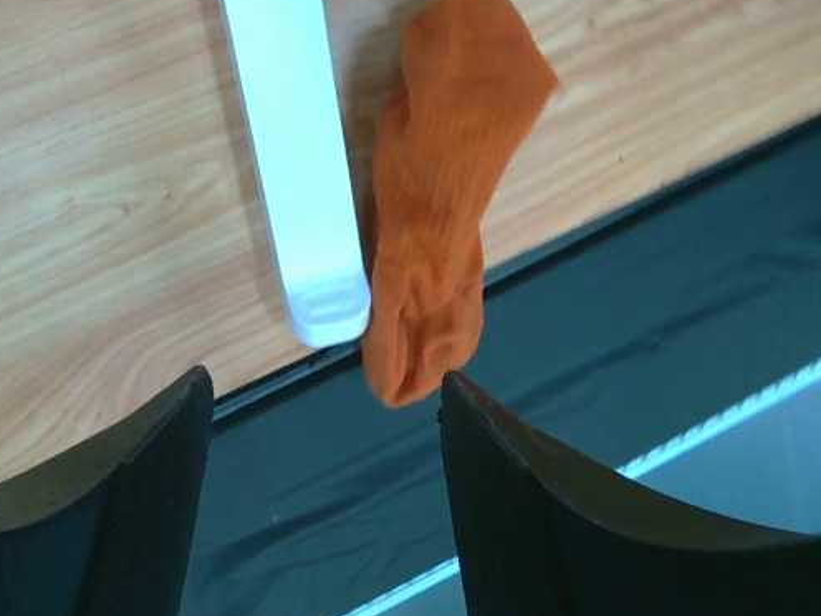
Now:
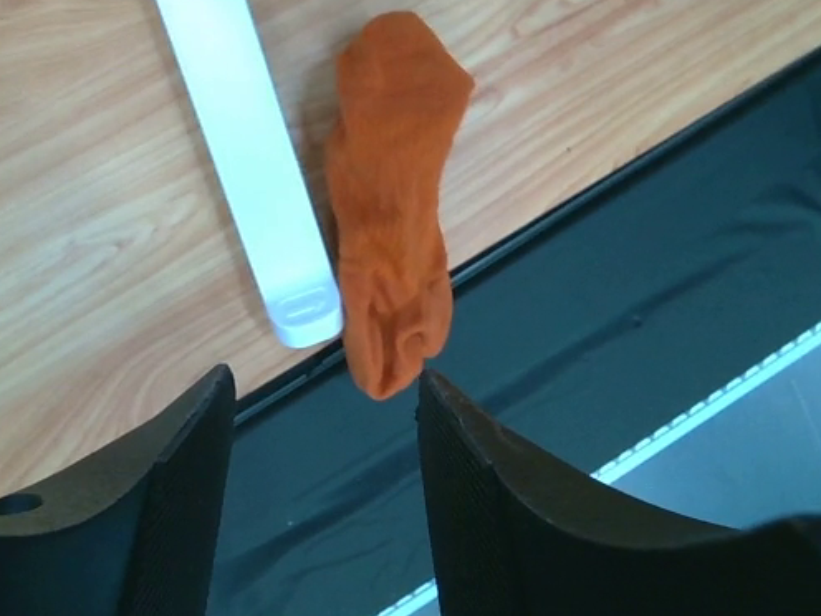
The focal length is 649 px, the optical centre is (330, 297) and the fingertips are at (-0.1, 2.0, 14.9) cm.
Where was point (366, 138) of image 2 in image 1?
[432, 128]
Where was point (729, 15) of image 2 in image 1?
[806, 36]
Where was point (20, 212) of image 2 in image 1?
[11, 159]
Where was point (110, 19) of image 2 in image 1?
out of view
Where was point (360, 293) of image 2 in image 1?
[394, 297]
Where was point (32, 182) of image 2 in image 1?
[28, 125]
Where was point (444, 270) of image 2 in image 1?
[479, 275]
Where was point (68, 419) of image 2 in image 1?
[47, 395]
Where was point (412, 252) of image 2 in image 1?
[455, 257]
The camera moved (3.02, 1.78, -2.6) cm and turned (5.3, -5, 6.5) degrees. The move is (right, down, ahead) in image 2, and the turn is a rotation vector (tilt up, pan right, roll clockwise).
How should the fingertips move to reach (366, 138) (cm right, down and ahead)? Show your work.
In image 1: (432, 128)
Lens distortion: small
With the camera's turn undone = (432, 128) rotated by (-5.3, 5, -6.5) degrees = (472, 175)
Disparity in x = 472 - 366 = 106 px
Pixels from centre = 472 - 330 = 142 px
Depth = (focal length × move right - pixels from centre × move ahead) / disparity = (649 × 3.02 - 142 × (-2.6)) / 106 = (1959.98 - (-369.2)) / 106 = 2329.18 / 106 = 22.0 cm
Right of the camera = (x - centre x) × depth / focal length = (366 - 330) × 22.0 / 649 = 1.2 cm
Down from the camera = (y - centre y) × depth / focal length = (138 - 297) × 22.0 / 649 = -5.4 cm
Offset = (right, down, depth) - fingertips = (1.2, -5.4, 22.0) - (-0.1, 2.0, 14.9) = (1.3, -7.4, 7.1) cm
Between the fingers? no
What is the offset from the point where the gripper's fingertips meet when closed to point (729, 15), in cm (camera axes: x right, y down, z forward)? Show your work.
In image 1: (806, 36)
Lens distortion: small
With the camera's turn undone = (806, 36) rotated by (-5.3, 5, -6.5) degrees = (847, 32)
Disparity in x = 847 - 729 = 118 px
Pixels from centre = 847 - 330 = 517 px
Depth = (focal length × move right - pixels from centre × move ahead) / disparity = (649 × 3.02 - 517 × (-2.6)) / 118 = (1959.98 - (-1344.2)) / 118 = 3304.18 / 118 = 28.0 cm
Right of the camera ≈ 17.5 cm
Down from the camera ≈ -12.4 cm
Offset = (right, down, depth) - fingertips = (17.5, -12.4, 28.0) - (-0.1, 2.0, 14.9) = (17.6, -14.4, 13.1) cm
Between the fingers? no
